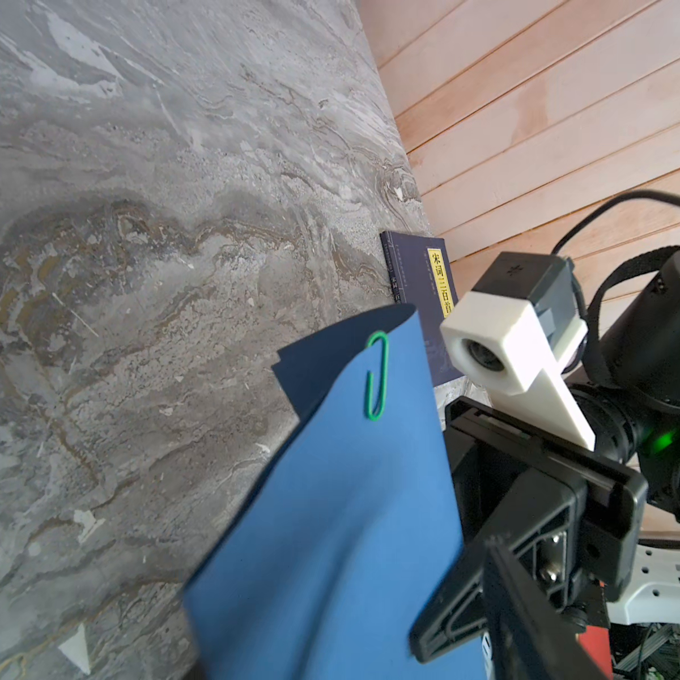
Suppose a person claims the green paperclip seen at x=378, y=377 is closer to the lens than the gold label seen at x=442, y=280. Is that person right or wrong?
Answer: right
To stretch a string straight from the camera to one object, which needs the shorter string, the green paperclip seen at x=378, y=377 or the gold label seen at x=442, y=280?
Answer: the green paperclip
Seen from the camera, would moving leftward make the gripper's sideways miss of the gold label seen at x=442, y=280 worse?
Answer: yes
